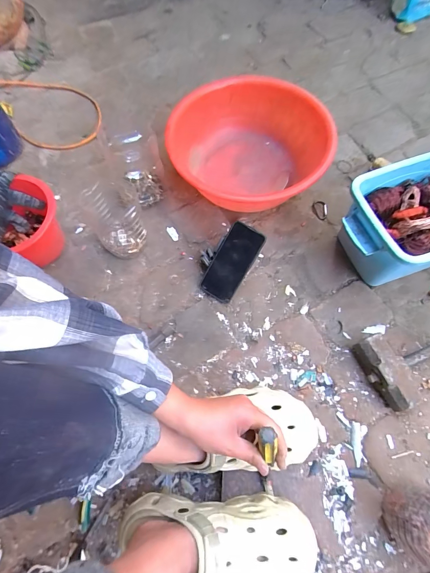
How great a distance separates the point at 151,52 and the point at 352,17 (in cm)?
67.1

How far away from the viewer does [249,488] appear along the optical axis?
0.44 metres

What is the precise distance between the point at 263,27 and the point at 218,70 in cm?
21.3

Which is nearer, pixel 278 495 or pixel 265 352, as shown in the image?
pixel 278 495

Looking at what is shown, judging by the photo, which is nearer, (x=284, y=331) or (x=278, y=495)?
(x=278, y=495)

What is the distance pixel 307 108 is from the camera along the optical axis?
67.7 centimetres

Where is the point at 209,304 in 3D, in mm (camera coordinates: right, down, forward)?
(-11, 38, 633)

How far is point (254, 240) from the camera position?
588 millimetres

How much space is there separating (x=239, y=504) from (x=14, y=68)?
1290 mm

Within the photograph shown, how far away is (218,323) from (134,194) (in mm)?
311

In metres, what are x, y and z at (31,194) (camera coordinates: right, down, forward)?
(-0.377, -0.190, 0.626)

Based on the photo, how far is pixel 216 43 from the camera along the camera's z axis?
0.98 metres

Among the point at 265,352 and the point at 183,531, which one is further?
the point at 265,352

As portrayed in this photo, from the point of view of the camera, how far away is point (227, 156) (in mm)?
777

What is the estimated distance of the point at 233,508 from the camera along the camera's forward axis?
16.01 inches

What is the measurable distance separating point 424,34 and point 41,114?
1.15 metres

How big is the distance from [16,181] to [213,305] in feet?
1.54

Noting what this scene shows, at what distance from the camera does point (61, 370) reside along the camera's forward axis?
28.5cm

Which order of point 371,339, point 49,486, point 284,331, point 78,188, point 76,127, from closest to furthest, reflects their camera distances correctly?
1. point 49,486
2. point 371,339
3. point 284,331
4. point 78,188
5. point 76,127

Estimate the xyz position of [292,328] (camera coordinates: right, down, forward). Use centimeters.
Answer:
(15.4, 8.3, 60.3)

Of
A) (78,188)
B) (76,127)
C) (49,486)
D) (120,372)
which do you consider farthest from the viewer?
(76,127)

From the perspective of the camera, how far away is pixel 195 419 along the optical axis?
1.180ft

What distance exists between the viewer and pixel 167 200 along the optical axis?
0.75 metres
